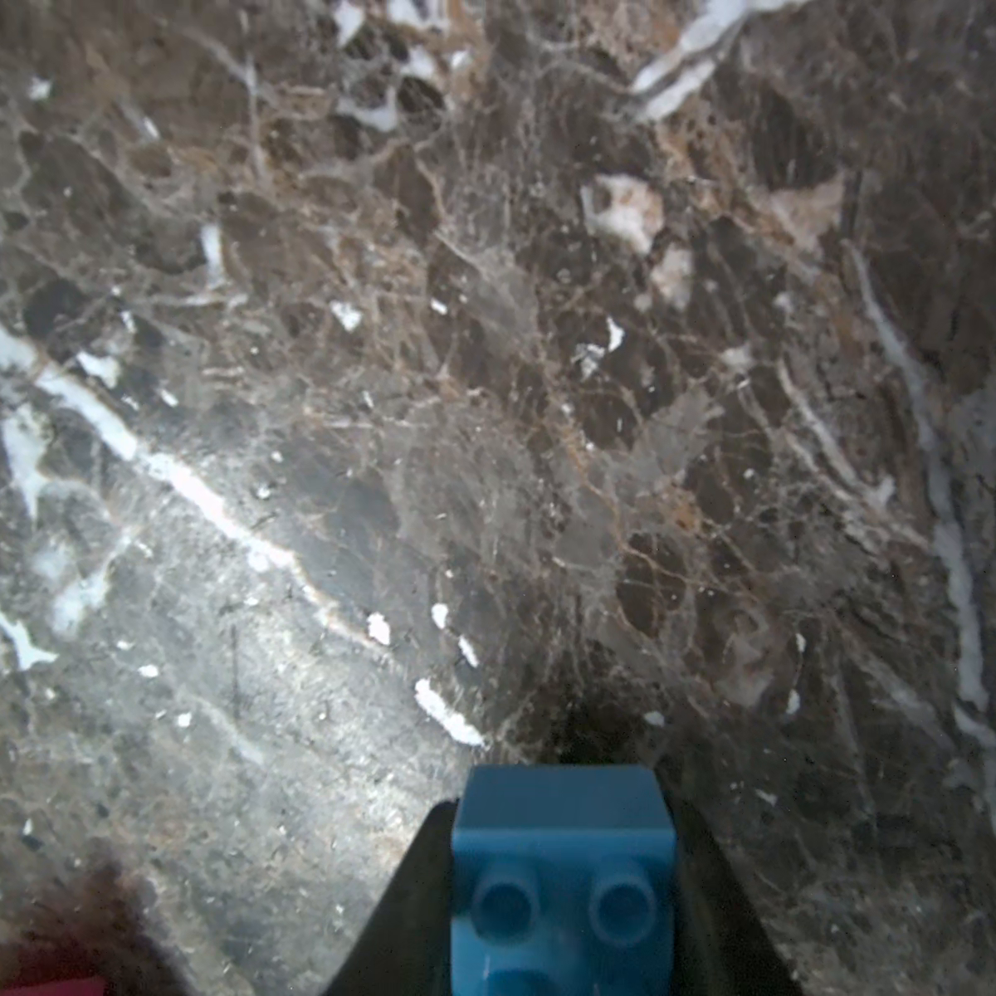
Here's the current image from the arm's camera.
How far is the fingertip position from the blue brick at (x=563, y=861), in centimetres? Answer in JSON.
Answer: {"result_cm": 1.8}
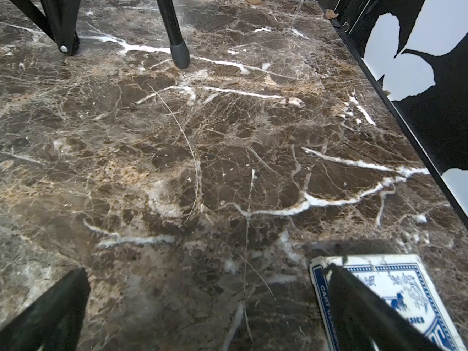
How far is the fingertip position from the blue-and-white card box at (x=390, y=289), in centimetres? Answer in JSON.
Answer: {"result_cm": 12.4}
